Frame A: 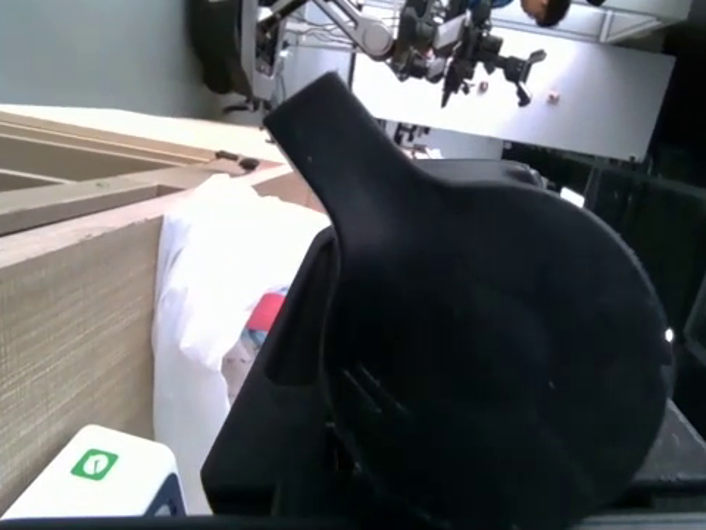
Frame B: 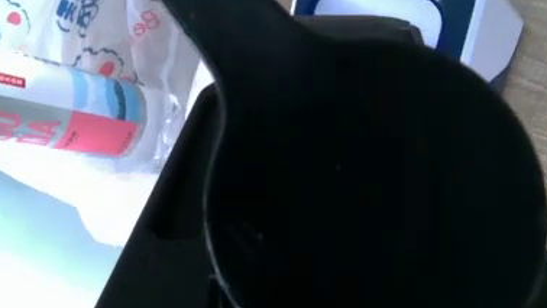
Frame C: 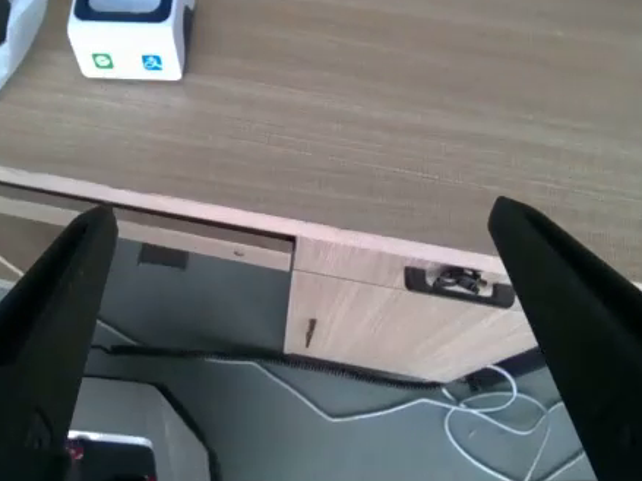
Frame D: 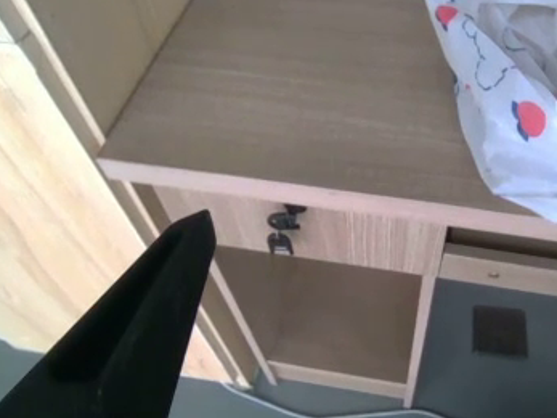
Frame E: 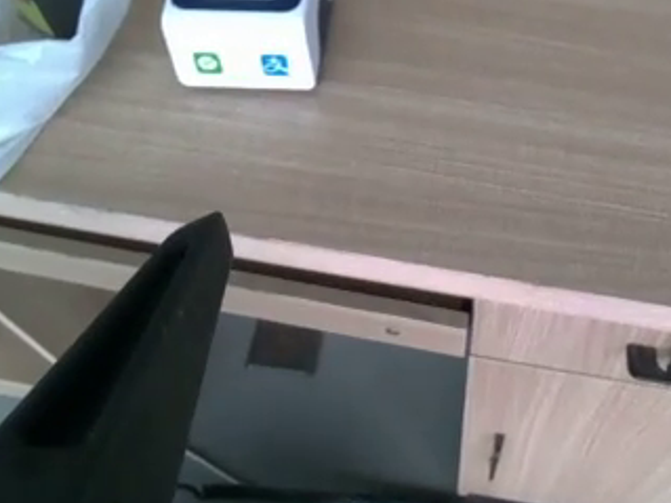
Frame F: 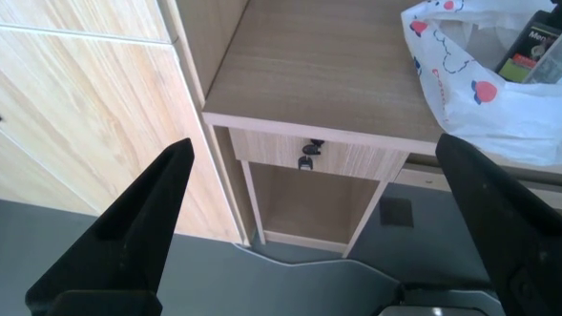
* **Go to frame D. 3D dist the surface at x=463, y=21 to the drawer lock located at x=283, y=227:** 24.0 cm
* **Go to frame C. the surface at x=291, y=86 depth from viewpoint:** 46.2 cm
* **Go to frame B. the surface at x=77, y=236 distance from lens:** 170.0 cm
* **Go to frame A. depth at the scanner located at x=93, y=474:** 26.1 cm
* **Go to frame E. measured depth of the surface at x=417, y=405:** 111.7 cm
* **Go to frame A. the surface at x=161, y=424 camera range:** 34.8 cm
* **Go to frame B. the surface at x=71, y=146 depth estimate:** 29.9 cm
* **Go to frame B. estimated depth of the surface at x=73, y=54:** 44.1 cm
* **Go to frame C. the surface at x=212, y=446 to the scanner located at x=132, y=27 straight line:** 87.5 cm
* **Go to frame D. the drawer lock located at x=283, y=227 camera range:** 50.5 cm
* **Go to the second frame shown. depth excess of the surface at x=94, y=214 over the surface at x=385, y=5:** 15.3 cm
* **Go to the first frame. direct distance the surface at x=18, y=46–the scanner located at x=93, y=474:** 126.2 cm
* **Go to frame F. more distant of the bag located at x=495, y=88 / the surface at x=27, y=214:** the surface at x=27, y=214
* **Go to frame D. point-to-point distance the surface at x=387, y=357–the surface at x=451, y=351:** 20.4 cm
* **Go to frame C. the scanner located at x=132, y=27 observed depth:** 39.9 cm
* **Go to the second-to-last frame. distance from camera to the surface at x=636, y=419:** 57.3 cm
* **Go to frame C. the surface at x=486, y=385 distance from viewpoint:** 111.5 cm
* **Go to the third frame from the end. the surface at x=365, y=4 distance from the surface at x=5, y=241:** 53.8 cm
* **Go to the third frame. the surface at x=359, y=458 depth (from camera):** 103.3 cm
